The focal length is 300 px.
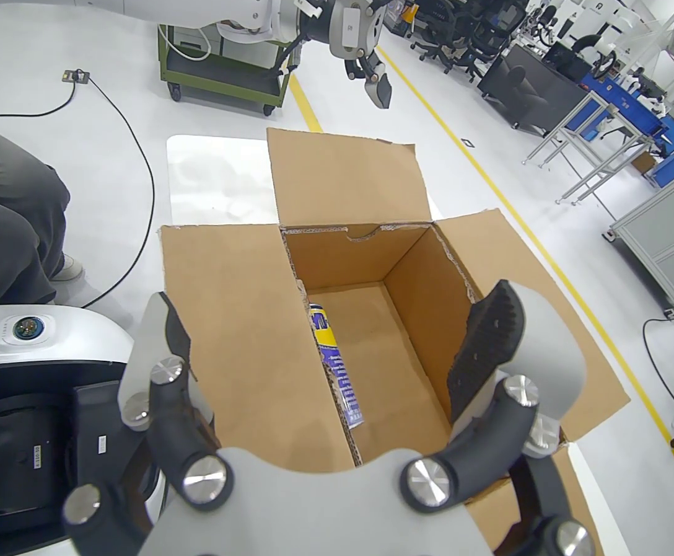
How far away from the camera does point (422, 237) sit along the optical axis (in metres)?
0.449

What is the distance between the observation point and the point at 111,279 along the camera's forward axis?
97.7 cm

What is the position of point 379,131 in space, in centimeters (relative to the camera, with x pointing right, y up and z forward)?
(32.1, 116.8, 234.0)

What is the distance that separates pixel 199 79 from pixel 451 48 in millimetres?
3824

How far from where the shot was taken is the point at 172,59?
5.176ft

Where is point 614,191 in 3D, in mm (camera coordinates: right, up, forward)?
(3460, 1074, 3546)

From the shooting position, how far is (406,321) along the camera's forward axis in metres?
0.503

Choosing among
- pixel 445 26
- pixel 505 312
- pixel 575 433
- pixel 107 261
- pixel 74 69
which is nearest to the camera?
pixel 505 312

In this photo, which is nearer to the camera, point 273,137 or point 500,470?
point 500,470

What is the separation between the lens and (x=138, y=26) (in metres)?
1.934

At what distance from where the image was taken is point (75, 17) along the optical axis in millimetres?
1745

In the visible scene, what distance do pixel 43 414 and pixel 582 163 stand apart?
203.44 inches

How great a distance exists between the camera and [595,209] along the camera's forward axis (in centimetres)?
307.4

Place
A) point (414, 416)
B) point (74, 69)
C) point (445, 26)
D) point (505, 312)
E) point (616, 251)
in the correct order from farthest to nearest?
point (445, 26)
point (616, 251)
point (74, 69)
point (414, 416)
point (505, 312)

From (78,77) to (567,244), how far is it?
11.584 ft

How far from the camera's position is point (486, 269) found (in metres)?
0.400

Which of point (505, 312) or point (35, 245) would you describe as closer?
point (505, 312)

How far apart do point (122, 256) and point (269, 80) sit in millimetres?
1485

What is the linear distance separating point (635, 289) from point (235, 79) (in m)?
3.520

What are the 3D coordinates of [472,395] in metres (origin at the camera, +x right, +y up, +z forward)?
(0.039, -0.034, 0.085)

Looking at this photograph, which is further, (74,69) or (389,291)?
(74,69)

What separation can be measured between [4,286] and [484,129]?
3913 millimetres

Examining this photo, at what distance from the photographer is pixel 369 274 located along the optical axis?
499 millimetres
